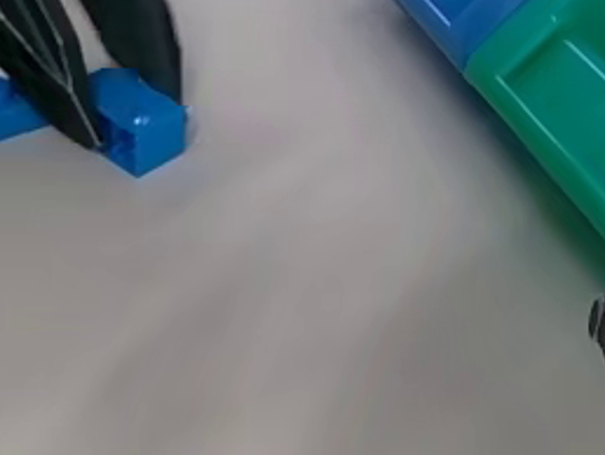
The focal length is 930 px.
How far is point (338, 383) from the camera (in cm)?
20.4
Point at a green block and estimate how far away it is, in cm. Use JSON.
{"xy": [582, 50], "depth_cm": 23.5}
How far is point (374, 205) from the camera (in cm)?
25.3
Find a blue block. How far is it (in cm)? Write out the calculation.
Position in the image: (144, 120)
Opposite edges: (103, 126), (184, 109)
Size in pixels = sqrt((184 - 103)**2 + (126 - 109)**2) = 83 px
True size ~ 2.2 cm
Distance from the camera = focal length * true size / size in pixels = 930 * 2.2 / 83 = 24.7 cm
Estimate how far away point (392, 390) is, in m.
0.204
